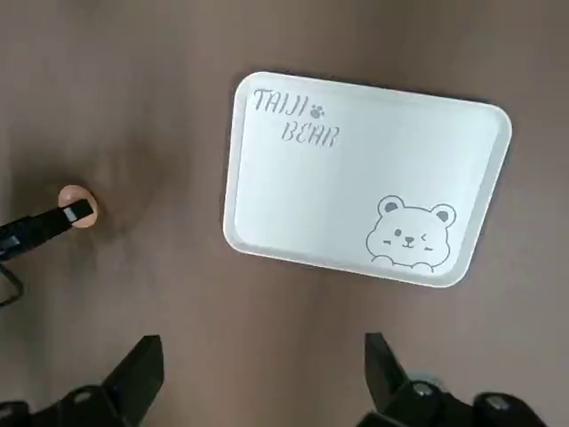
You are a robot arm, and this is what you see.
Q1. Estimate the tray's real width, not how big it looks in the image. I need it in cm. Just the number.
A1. 31.4

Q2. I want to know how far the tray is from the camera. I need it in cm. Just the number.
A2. 41.3

